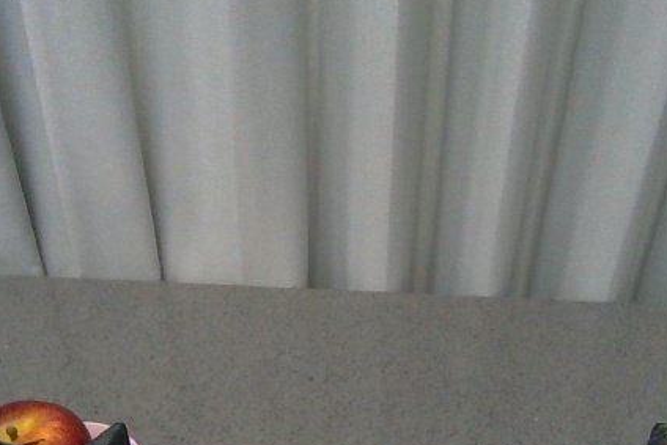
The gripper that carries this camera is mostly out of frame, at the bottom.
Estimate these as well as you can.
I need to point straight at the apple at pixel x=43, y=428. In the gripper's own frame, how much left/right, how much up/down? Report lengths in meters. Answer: It's 0.182 meters left and 0.192 meters down in the gripper's frame.
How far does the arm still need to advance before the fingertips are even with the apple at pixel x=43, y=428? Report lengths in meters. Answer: 0.216 meters in the pointing direction.
